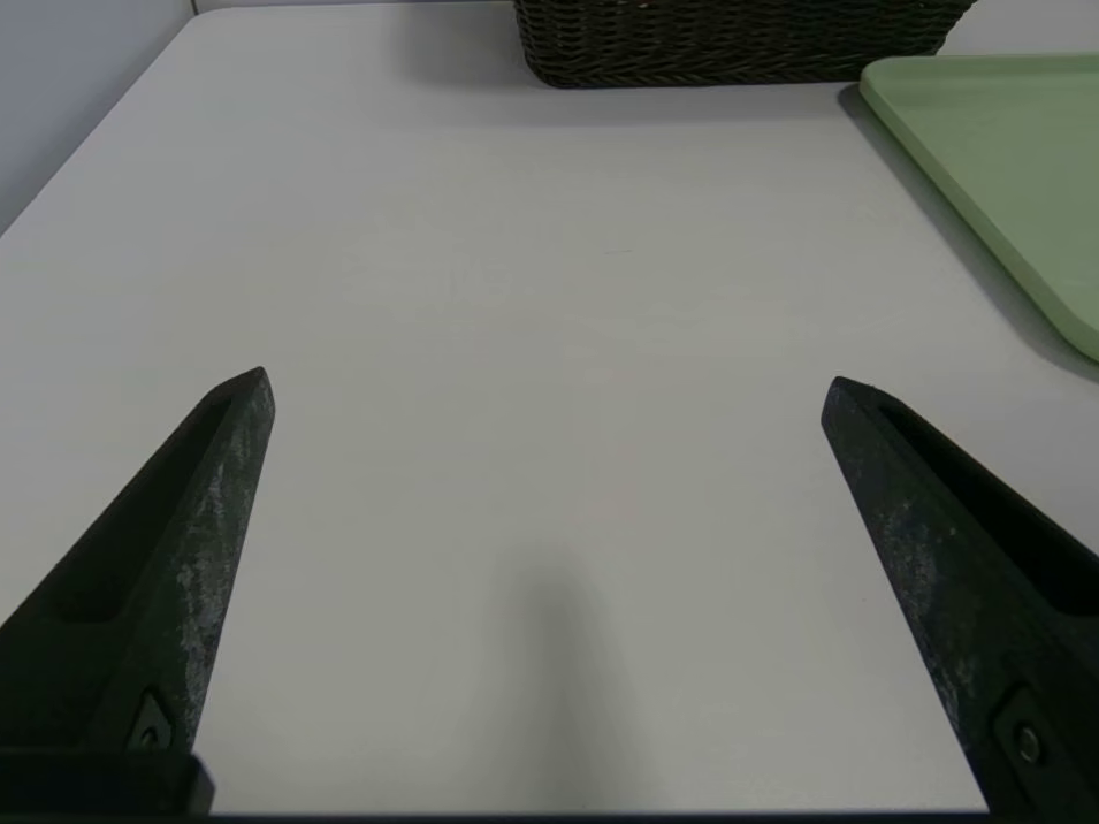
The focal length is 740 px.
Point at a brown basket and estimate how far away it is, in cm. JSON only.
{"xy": [731, 47], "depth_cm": 41.0}
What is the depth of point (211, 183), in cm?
35.7
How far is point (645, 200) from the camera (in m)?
0.34
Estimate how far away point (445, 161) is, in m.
0.37
